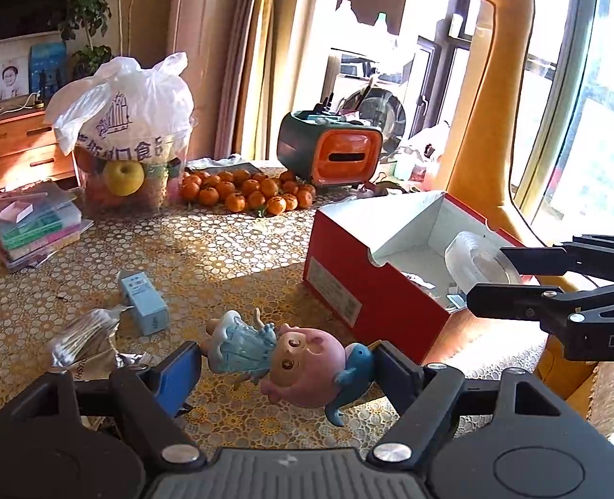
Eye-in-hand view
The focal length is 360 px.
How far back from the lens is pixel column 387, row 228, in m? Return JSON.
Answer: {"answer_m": 0.53}
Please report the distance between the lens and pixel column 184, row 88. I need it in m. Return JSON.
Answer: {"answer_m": 0.52}
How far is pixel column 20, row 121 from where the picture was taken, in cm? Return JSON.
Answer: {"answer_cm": 108}
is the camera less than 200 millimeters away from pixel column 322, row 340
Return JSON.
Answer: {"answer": true}
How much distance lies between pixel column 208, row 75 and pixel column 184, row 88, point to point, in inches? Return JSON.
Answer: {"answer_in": 46}
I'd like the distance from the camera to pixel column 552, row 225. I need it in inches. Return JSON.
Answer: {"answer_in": 79}
